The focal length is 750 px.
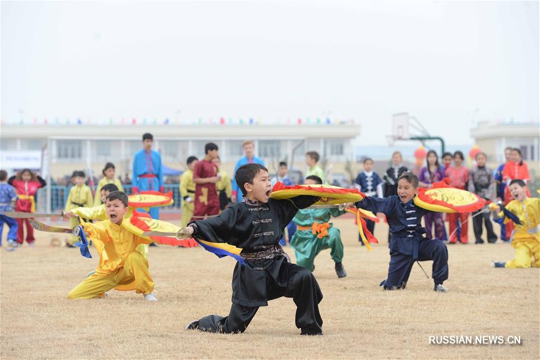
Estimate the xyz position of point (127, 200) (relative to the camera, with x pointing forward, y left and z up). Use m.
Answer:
(7.70, 1.45, -0.21)

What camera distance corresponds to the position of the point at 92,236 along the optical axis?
745 centimetres

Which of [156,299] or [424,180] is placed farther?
[424,180]

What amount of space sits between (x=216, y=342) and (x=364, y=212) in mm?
3389

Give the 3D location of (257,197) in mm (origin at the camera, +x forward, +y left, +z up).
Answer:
(5875, 98, -138)

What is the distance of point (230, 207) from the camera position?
5.81m

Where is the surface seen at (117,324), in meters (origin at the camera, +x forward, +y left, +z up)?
(6.16, 1.25, -1.18)

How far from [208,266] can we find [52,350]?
5509 millimetres

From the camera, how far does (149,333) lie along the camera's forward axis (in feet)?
18.9

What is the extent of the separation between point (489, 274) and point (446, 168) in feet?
20.2

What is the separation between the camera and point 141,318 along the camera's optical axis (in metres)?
6.48

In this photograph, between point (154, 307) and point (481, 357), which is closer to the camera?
point (481, 357)

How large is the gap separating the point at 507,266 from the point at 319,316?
5.32m

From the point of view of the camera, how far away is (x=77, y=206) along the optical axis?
15.1 m

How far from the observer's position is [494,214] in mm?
24359

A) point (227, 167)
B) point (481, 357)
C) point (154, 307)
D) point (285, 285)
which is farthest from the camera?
point (227, 167)

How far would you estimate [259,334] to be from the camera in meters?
5.68

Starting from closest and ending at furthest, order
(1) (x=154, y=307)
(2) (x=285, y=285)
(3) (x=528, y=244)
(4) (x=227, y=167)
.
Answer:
(2) (x=285, y=285) → (1) (x=154, y=307) → (3) (x=528, y=244) → (4) (x=227, y=167)

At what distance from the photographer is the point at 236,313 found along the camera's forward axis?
571 centimetres

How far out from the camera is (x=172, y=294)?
7996mm

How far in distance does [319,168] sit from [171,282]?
5.12m

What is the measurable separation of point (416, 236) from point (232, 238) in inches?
120

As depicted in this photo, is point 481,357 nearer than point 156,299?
Yes
